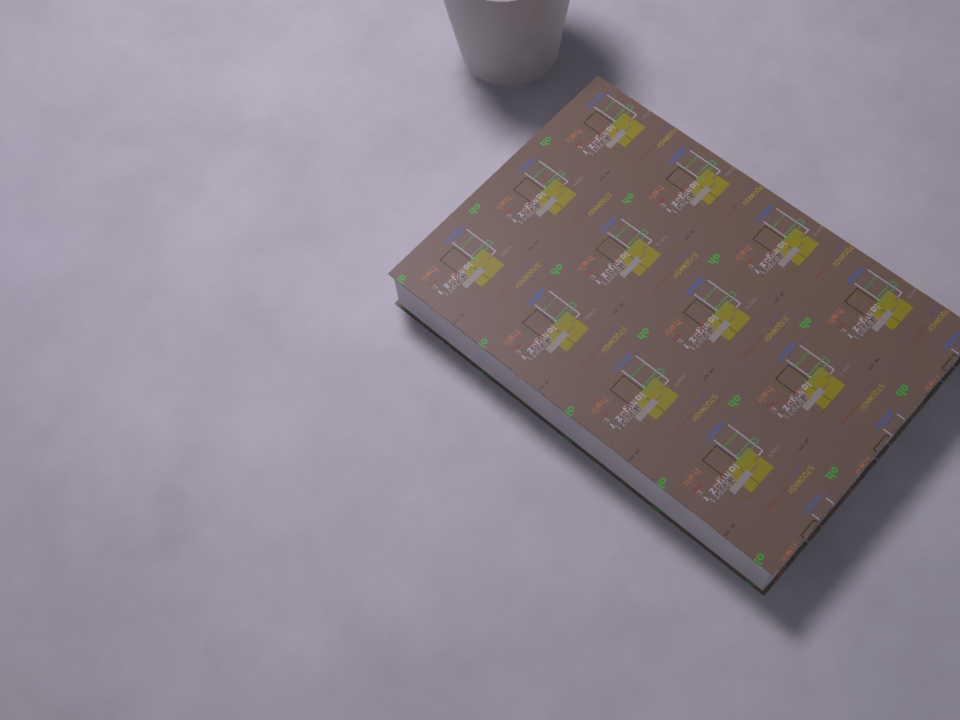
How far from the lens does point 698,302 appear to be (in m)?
0.69

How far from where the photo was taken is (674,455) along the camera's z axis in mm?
654

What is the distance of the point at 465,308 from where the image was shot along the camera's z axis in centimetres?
69.7

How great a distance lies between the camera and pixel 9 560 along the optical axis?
682 mm

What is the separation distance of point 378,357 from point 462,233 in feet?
0.26

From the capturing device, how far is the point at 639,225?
2.342 ft

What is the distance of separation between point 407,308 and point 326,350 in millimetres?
48

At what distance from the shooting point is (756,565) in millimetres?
636

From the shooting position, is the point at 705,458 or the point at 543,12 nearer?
the point at 705,458

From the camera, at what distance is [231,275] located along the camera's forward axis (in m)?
0.75

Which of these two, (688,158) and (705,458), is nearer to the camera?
(705,458)

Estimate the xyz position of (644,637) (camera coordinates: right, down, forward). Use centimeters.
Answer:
(7.7, 13.0, 64.8)

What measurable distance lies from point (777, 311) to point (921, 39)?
22.4 cm

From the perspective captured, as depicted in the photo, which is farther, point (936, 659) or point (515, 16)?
point (515, 16)

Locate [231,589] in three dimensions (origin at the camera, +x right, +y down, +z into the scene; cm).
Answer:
(-12.0, 11.1, 66.9)

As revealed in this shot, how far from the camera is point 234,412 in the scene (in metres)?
0.71

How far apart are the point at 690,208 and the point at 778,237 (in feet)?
0.15
